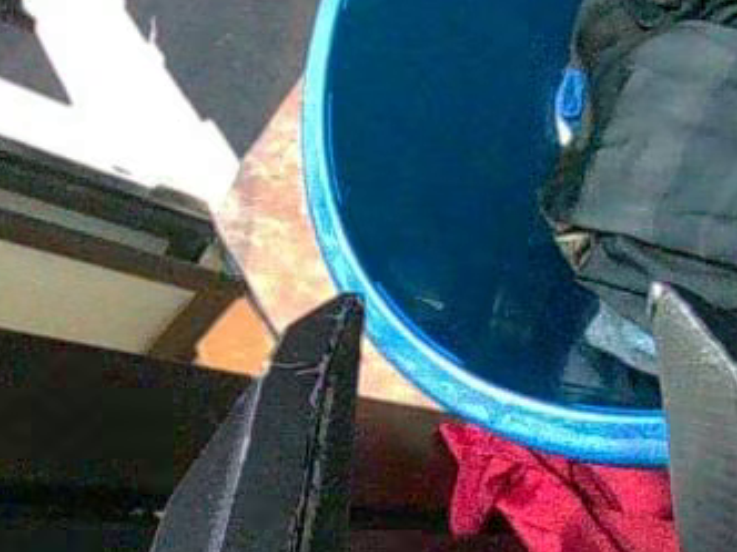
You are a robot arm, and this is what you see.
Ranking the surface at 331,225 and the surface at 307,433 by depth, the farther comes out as the surface at 331,225.
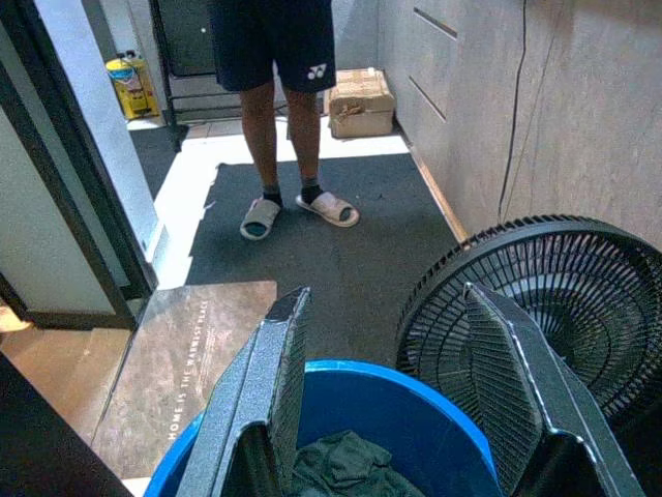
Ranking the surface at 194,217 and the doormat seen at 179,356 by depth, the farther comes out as the surface at 194,217.
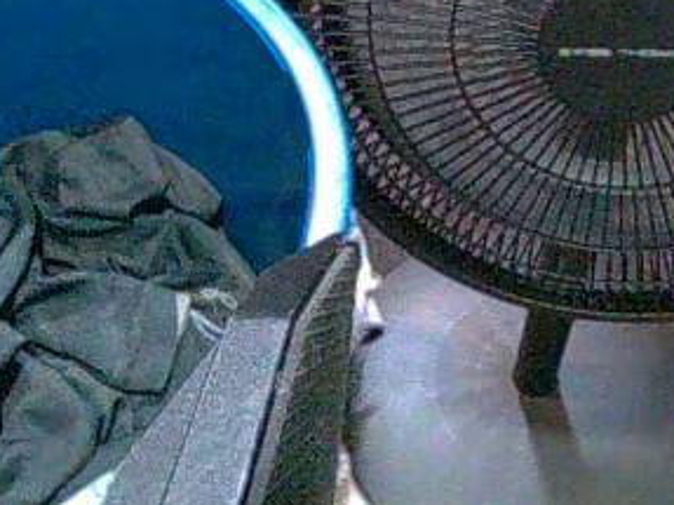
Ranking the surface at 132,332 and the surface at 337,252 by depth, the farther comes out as the surface at 132,332.
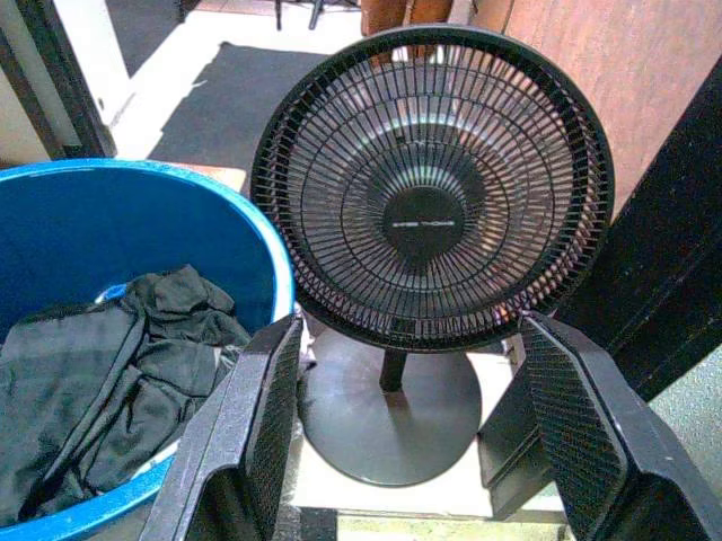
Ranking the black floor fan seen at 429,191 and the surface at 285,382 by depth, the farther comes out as the black floor fan seen at 429,191.
